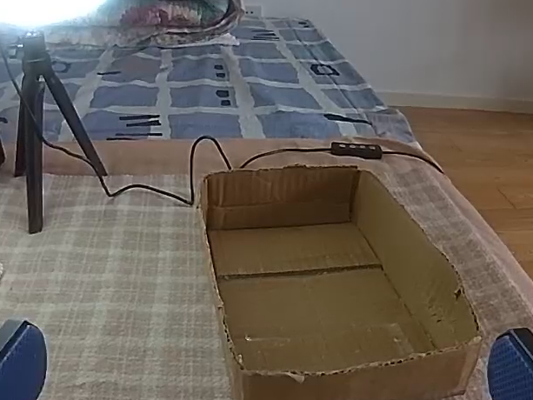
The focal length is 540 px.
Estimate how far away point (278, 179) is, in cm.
52.4
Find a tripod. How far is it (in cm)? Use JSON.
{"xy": [38, 76], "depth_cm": 52.3}
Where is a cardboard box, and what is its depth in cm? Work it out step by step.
Pixel: (343, 310)
Edge pixels: (218, 307), (453, 269)
Size in the image = sqrt((453 - 218)**2 + (307 - 269)**2) = 238 px
True size ~ 18.8 cm
Distance = focal length * true size / size in the image = 540 * 18.8 / 238 = 42.7 cm
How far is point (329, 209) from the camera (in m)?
0.542
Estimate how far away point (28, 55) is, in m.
0.510
